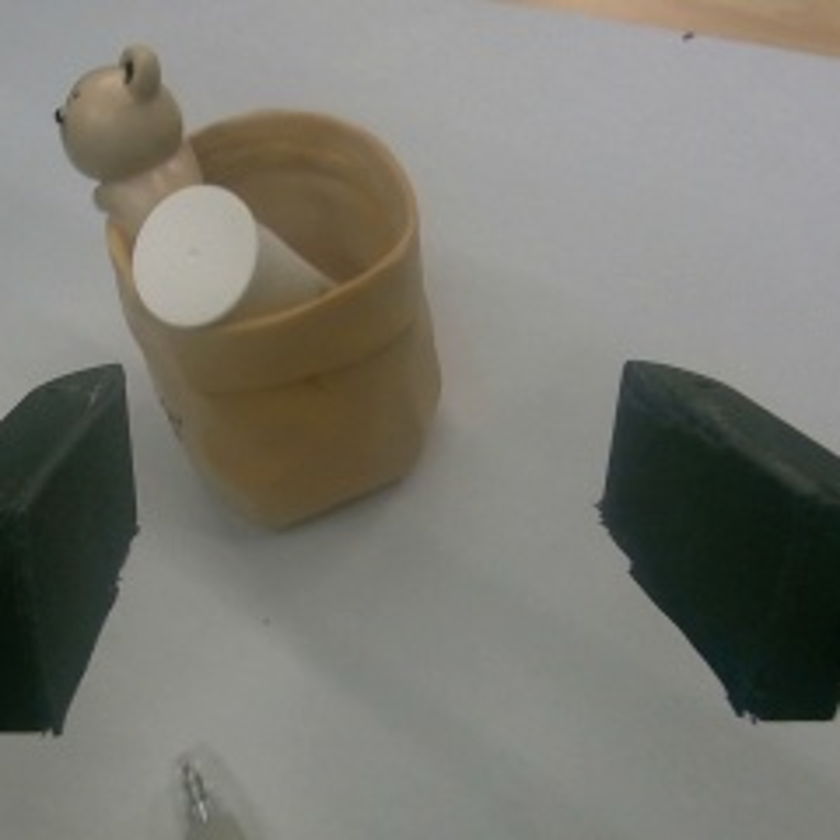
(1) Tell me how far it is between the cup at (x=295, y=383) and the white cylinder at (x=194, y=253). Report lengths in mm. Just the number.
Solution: 33
